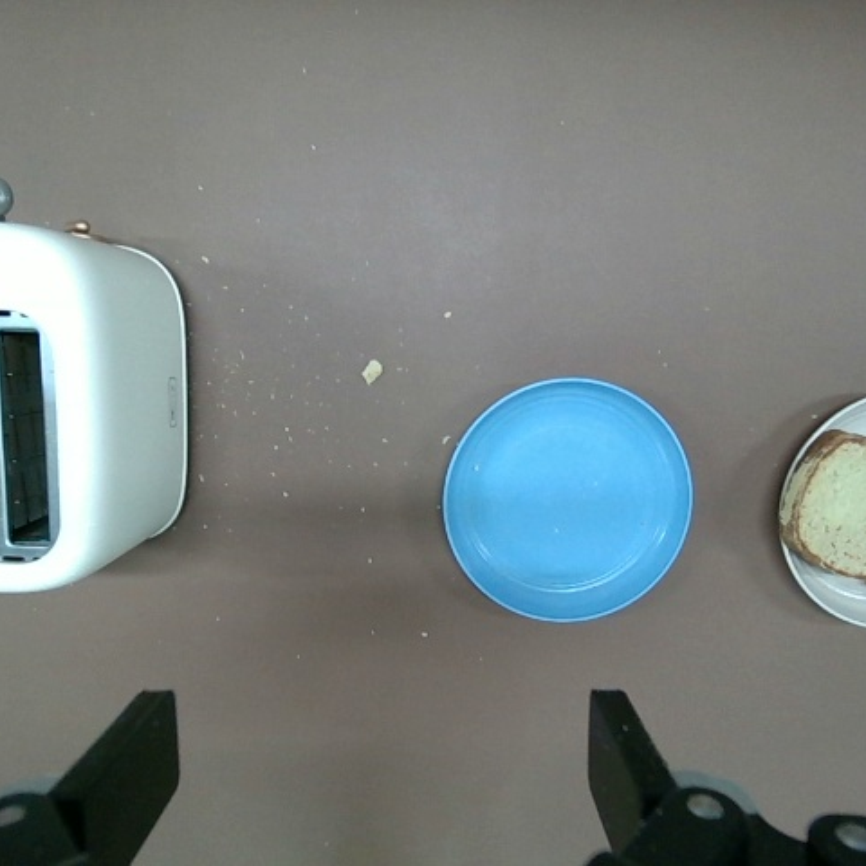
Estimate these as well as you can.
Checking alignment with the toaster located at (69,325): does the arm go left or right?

Left.

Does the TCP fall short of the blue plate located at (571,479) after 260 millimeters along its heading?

Yep.

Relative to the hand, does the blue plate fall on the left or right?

Right.

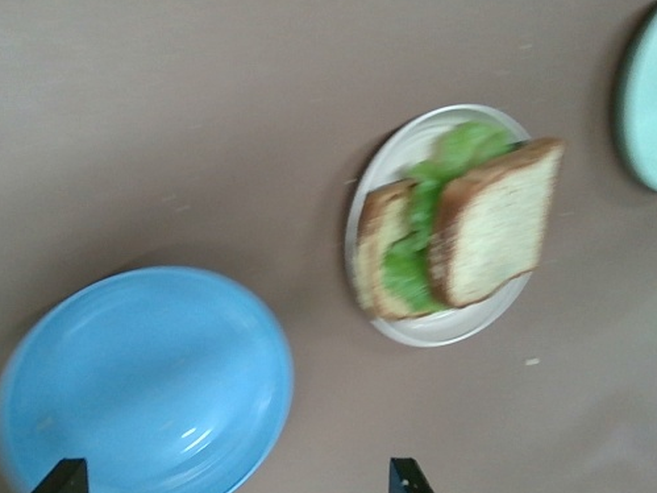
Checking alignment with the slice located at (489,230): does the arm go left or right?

Right.

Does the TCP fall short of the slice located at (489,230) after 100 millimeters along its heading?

Yep.

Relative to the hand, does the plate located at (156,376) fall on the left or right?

Left.

